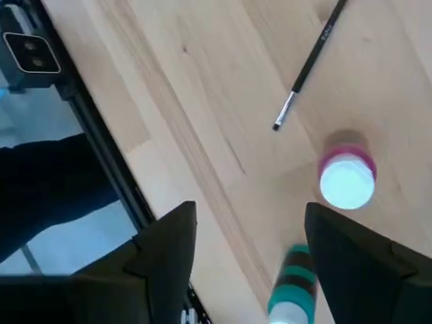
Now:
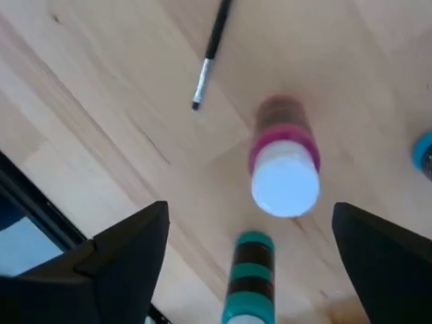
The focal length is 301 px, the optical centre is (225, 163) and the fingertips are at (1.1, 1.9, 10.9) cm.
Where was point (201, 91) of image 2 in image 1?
[283, 116]
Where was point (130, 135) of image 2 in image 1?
[218, 144]
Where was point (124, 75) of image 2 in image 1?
[224, 96]
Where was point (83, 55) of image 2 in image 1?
[198, 78]
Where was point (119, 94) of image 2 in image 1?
[217, 110]
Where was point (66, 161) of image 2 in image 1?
[162, 156]
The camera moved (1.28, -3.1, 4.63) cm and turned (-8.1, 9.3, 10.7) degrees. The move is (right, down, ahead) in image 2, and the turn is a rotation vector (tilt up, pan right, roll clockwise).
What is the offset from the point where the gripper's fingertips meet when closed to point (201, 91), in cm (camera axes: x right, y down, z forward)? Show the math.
Same point in image 1: (283, 116)
Lens distortion: small
Corrected for the turn = (283, 116) rotated by (8.1, -9.3, -10.7) degrees = (221, 67)
Shift in y = 67 - 91 = -24 px
Pixels from centre = 67 - 163 = -96 px
Depth = (focal length * move down - pixels from centre * move ahead) / shift = (301 * (-3.1) - (-96) * 4.63) / (-24) = (-933.1 - (-444.48)) / (-24) = -488.62 / (-24) = 20.4 cm
Right of the camera = (x - centre x) * depth / focal length = (201 - 225) * 20.4 / 301 = -1.6 cm
Down from the camera = (y - centre y) * depth / focal length = (91 - 163) * 20.4 / 301 = -4.9 cm
From the fingertips = (right, down, depth) - fingertips = (-1.6, -4.9, 20.4) - (1.1, 1.9, 10.9) = (-2.7, -6.8, 9.5) cm
Between the fingers? no
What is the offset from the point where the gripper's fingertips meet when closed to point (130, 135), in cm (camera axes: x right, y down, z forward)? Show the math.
Same point in image 1: (218, 144)
Lens distortion: small
Corrected for the turn = (218, 144) rotated by (8.1, -9.3, -10.7) degrees = (160, 106)
Shift in x = 160 - 130 = 30 px
Pixels from centre = 160 - 225 = -65 px
Depth = (focal length * move right - pixels from centre * move ahead) / shift = (301 * 1.28 - (-65) * 4.63) / 30 = (385.28 - (-300.95)) / 30 = 686.23 / 30 = 22.9 cm
Right of the camera = (x - centre x) * depth / focal length = (130 - 225) * 22.9 / 301 = -7.2 cm
Down from the camera = (y - centre y) * depth / focal length = (135 - 163) * 22.9 / 301 = -2.1 cm
From the fingertips = (right, down, depth) - fingertips = (-7.2, -2.1, 22.9) - (1.1, 1.9, 10.9) = (-8.3, -4.0, 12.0) cm
Between the fingers? no
